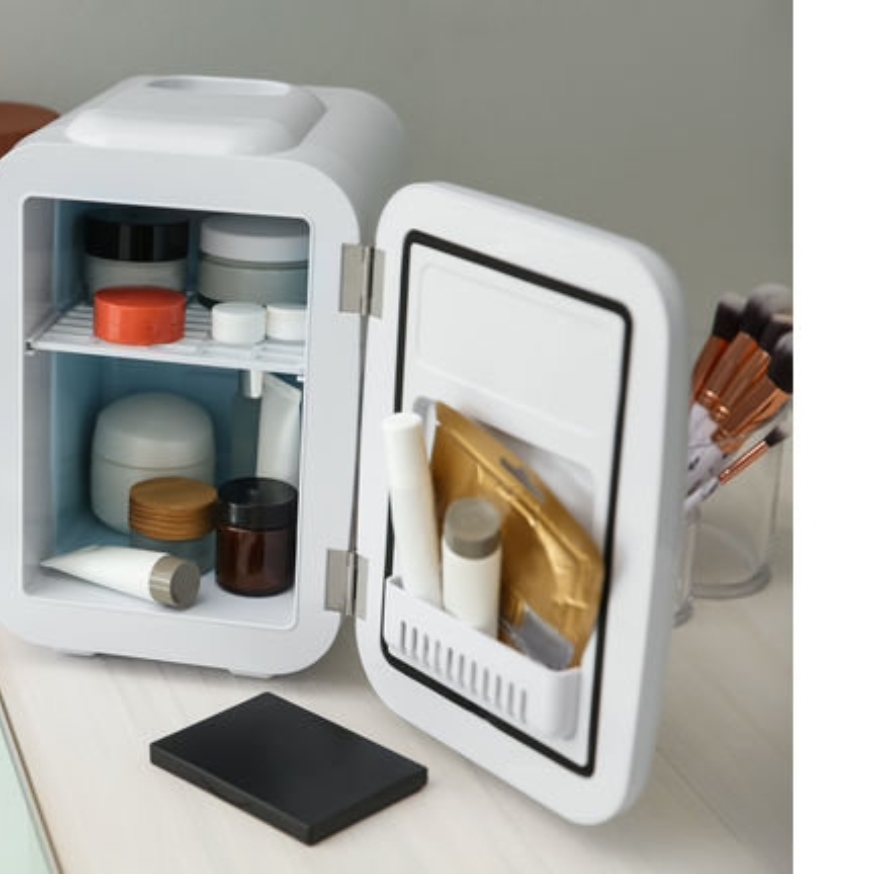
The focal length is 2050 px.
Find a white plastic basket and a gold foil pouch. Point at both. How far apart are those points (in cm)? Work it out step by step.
White plastic basket: at (480, 666), depth: about 89.8 cm
Gold foil pouch: at (525, 533), depth: about 87.2 cm
Difference across the image: about 6.2 cm
Depth difference = 89.8 - 87.2 = 2.6 cm
Straight-line distance = sqrt(difference across the image^2 + depth difference^2) = sqrt(6.2^2 + 2.6^2) = 6.7 cm
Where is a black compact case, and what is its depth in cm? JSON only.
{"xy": [288, 767], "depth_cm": 94.1}
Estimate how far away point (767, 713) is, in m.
1.00
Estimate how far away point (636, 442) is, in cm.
82.8
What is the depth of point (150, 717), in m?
0.99
